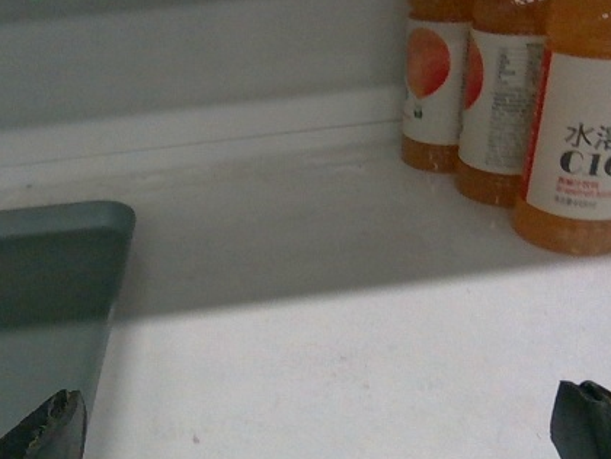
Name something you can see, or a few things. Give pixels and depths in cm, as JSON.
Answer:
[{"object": "shelf board", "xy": [341, 351], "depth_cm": 27.2}]

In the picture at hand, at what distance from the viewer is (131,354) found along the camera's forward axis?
0.902 ft

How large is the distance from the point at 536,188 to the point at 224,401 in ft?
0.698

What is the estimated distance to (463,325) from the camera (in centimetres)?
28.7

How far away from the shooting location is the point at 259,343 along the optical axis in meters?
0.280

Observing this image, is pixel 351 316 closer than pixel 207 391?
No

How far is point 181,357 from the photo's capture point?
0.273 meters

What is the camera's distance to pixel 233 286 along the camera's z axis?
32.6 cm

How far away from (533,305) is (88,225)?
10.92 inches

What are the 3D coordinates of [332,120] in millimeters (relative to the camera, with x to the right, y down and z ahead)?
(21, -90, 493)

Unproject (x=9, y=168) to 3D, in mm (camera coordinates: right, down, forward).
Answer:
(-241, -50, 460)

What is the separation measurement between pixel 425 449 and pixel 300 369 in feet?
0.222

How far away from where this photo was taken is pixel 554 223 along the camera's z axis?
33.7 cm

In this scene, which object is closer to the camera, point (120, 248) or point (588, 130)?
point (588, 130)

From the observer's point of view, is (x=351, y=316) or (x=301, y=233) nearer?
(x=351, y=316)

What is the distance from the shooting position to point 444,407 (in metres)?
0.239

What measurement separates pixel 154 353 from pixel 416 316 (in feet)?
0.431

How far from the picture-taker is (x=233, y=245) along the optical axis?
36.9 centimetres
